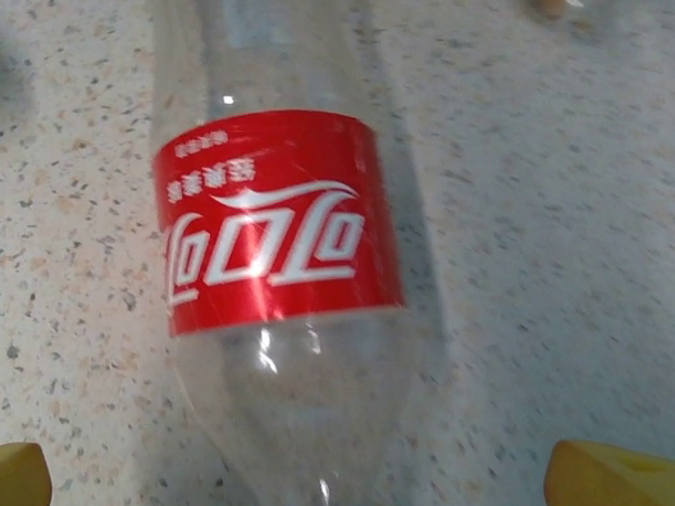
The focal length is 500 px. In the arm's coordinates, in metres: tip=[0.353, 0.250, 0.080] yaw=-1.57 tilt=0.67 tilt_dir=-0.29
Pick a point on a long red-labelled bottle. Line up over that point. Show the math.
Long red-labelled bottle: at (284, 296)
Where the gripper would land: (274, 450)
Error right in the picture: about -0.001 m
Error up in the picture: about 0.033 m
Picture right, in the arm's axes = (cos(yaw), sin(yaw)) = (cos(-1.57), sin(-1.57)) = (0.001, -1.000)
Picture up, in the arm's axes = (-sin(yaw), cos(yaw)) = (1.000, 0.001)
Move = error right * picture right + error up * picture up = -0.001 * (0.001, -1.000) + 0.033 * (1.000, 0.001) = (0.033, 0.001) m
New position = tip + move = (0.353, 0.250) + (0.033, 0.001) = (0.386, 0.251) m
Distance to move = sqrt(0.033^2 + 0.001^2) = 0.033 m
Already lined up (within 0.02 m)? 0.033 >= 0.02, so no
